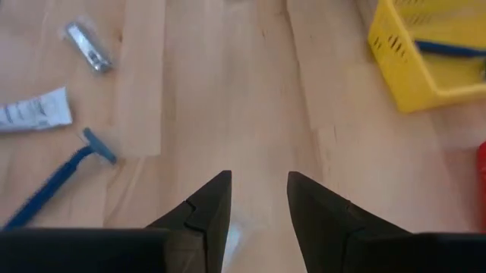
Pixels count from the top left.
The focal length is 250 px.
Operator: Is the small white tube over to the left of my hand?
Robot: yes
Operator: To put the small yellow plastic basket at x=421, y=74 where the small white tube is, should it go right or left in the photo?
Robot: left
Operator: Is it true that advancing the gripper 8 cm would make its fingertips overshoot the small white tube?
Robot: no
